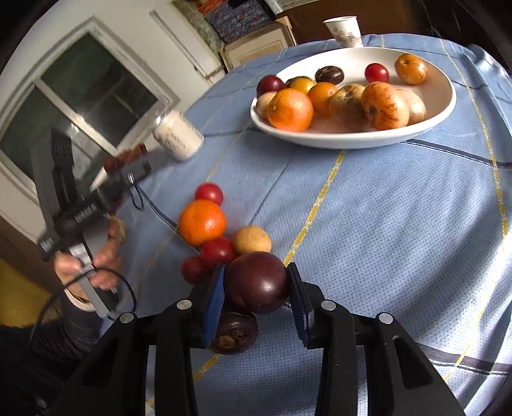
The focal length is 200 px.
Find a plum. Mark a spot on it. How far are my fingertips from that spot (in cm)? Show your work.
Where the fingertips would meet: pixel (259, 272), depth ≈ 12.9 cm
Plum: pixel (258, 282), depth ≈ 9.9 cm
Ahead = object depth − fingertip depth = 9.9 − 12.9 = -3.0 cm
Right of the fingertips ≈ -0.1 cm
Down from the fingertips ≈ -0.3 cm
Distance = √(ahead² + right² + down²) = √((-3.0)² + (-0.1)² + (-0.3)²) = 3.0 cm
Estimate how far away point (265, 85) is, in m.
0.21
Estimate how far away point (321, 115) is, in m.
0.17
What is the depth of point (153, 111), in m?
1.16
